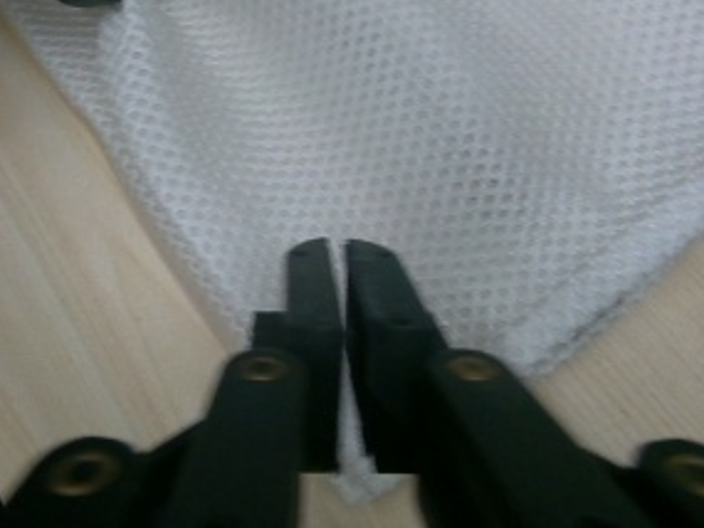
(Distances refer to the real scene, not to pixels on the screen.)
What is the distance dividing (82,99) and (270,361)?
0.131 m

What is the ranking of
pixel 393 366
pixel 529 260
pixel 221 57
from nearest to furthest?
pixel 393 366, pixel 529 260, pixel 221 57

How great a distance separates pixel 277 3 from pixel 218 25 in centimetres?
2.0

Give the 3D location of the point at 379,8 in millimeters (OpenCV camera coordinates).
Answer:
(8, -75, 158)

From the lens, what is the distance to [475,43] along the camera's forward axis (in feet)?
0.524

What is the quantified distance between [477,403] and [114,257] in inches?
4.88

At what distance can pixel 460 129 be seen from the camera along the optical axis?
147 mm

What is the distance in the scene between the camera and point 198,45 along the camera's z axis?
0.161m

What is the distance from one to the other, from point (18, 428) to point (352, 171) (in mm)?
120

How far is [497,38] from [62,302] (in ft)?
0.488

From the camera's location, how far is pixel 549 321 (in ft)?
0.440

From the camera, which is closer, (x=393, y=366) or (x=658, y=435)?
(x=393, y=366)

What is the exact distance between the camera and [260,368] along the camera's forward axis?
65mm

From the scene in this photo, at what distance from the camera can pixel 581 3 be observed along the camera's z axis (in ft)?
0.525

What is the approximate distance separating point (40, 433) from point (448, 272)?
121mm

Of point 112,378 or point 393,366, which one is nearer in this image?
point 393,366

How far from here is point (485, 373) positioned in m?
0.067

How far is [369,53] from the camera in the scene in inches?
6.16

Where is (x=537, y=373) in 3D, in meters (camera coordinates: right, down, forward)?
(0.044, 0.026, 0.135)

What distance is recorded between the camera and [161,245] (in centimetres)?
15.1

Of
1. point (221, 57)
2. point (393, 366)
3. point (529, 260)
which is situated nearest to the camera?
point (393, 366)

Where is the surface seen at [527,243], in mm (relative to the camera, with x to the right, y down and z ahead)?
(43, -5, 140)

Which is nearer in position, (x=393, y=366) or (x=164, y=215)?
(x=393, y=366)
